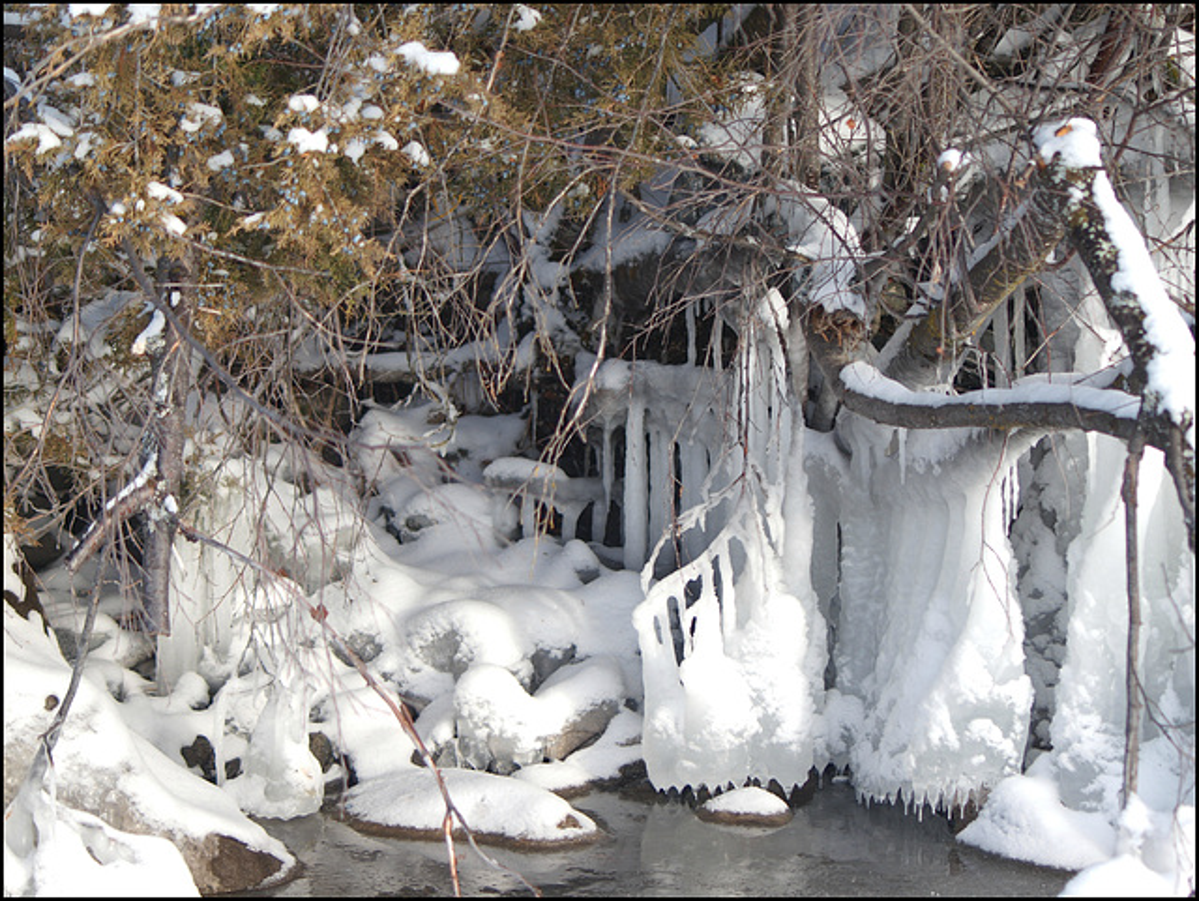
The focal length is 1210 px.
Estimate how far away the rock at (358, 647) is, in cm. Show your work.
Edges: (333, 647), (383, 647)
Physical size: about 34.9 cm
Size in pixels = 383 - 333 = 50 px
Distance from the camera = focal length * physical size / size in pixels = 1210 * 34.9 / 50 = 844.6 cm
